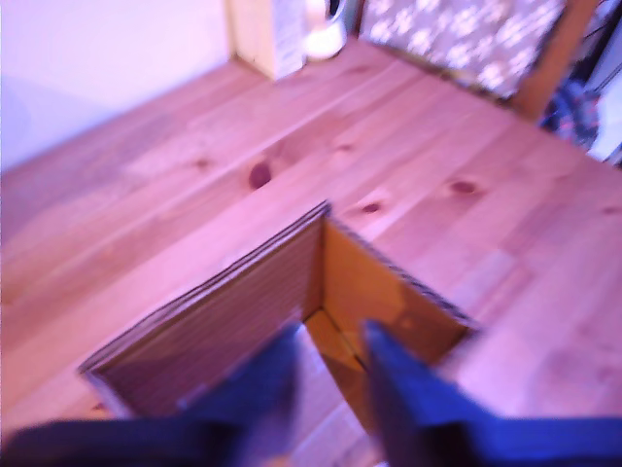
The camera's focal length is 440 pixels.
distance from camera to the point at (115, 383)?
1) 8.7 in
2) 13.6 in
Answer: 1
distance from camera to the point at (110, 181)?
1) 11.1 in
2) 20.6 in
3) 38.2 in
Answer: 2
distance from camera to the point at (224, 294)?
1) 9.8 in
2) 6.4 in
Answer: 1
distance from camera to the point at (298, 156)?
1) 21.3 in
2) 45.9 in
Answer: 1
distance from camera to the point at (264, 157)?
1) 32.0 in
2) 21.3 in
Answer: 2
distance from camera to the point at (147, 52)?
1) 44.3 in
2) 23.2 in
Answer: 2
